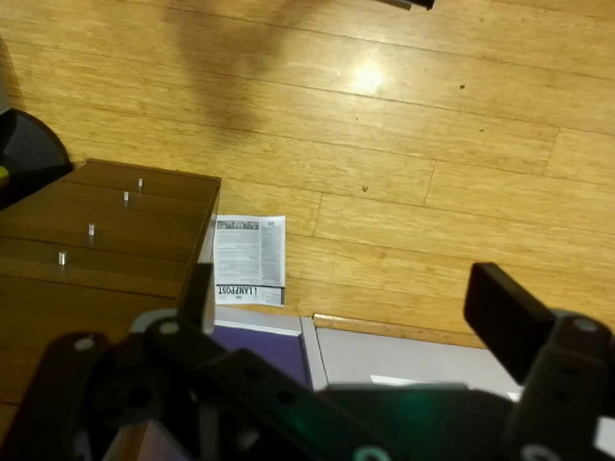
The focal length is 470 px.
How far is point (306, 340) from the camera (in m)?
1.362
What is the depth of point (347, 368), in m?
1.287
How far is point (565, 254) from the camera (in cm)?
140.1
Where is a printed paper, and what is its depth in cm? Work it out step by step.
Location: (249, 259)
Edge pixels: (249, 304), (250, 215)
Span in pixels = √((250 − 249)² + (304 − 215)²) = 89 px
Real span ≈ 28.0 cm
Depth = focal length × real span / span in pixels = 470 × 28.0 / 89 = 147.9 cm
